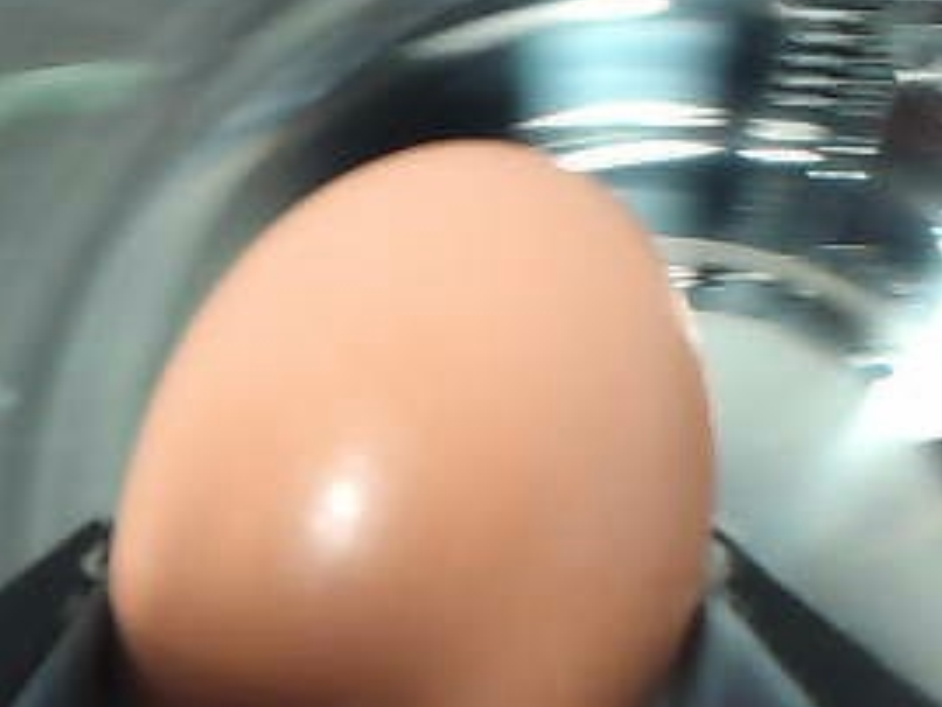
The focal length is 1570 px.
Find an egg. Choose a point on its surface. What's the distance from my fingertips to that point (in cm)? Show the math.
Where the fingertips would meet: at (415, 558), depth ≈ 13.4 cm
Egg: at (407, 554), depth ≈ 9.8 cm
Forward = object depth - fingertip depth = 9.8 - 13.4 = -3.6 cm
Right of the fingertips ≈ 0.0 cm
Down from the fingertips ≈ -0.7 cm
Total distance = √(forward² + right² + down²) = √((-3.6)² + 0.0² + (-0.7)²) = 3.7 cm
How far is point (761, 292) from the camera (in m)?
0.354
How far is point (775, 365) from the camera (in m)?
0.358
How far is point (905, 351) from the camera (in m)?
0.341
